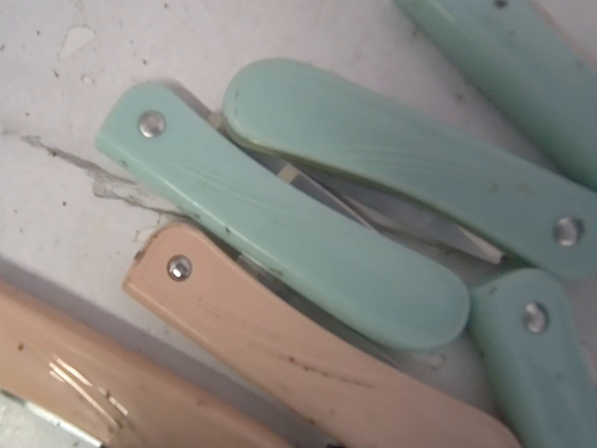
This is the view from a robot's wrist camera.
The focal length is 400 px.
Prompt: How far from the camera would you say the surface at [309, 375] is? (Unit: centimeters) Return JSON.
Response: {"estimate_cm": 9.4}

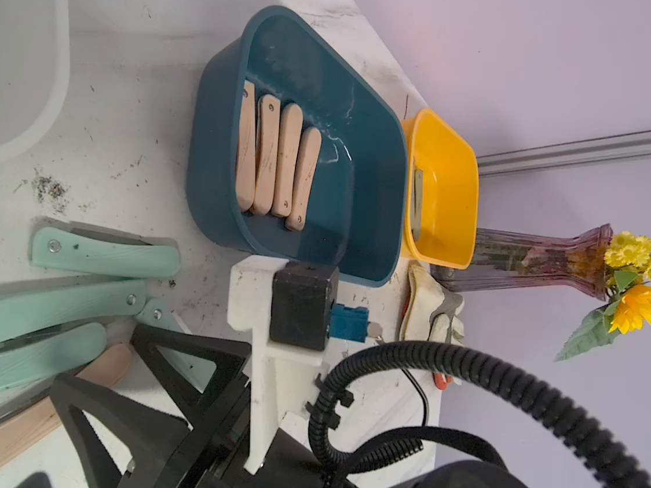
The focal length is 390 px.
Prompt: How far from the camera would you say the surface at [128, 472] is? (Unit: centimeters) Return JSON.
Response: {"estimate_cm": 15.7}

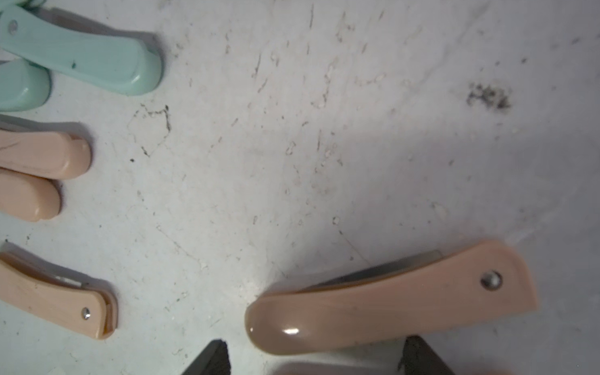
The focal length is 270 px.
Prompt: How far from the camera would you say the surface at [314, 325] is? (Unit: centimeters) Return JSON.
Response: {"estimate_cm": 9.8}

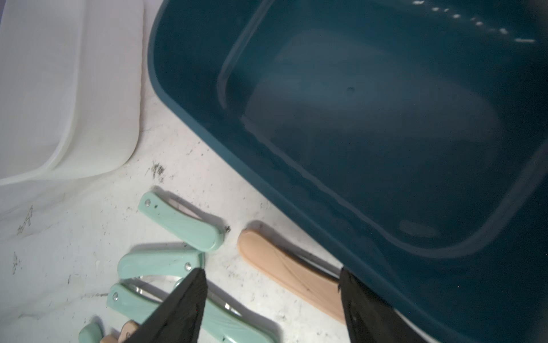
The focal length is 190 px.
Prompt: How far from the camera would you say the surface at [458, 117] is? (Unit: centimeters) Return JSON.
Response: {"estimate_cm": 12.0}

